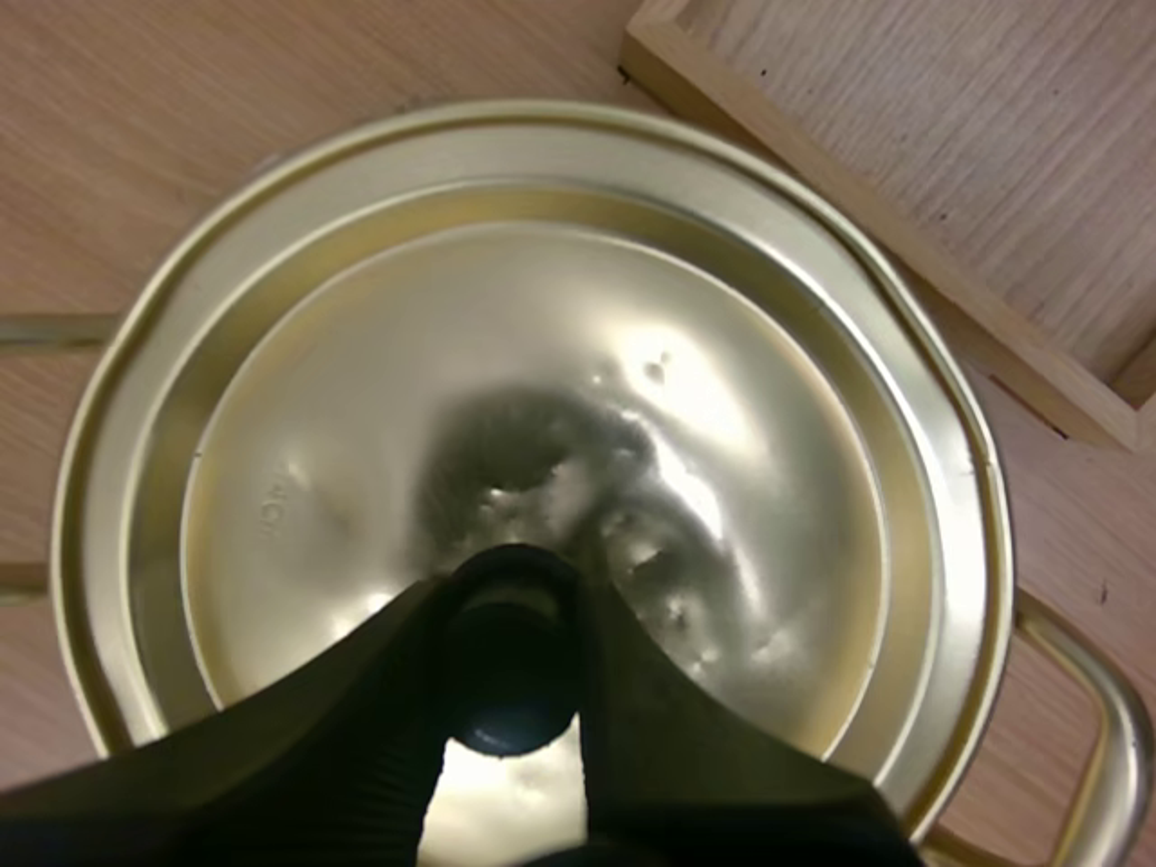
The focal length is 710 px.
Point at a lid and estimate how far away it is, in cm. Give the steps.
Position in the image: (564, 326)
Endpoints: (85, 399), (1003, 496)
Span in the image = √((1003 - 85)² + (496 - 399)²) = 923 px
True span ≈ 16.0 cm
Distance from the camera = focal length × true span / span in the image = 710 × 16.0 / 923 = 12.3 cm
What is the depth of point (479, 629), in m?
0.106
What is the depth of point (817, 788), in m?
0.055
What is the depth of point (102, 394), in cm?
12.1
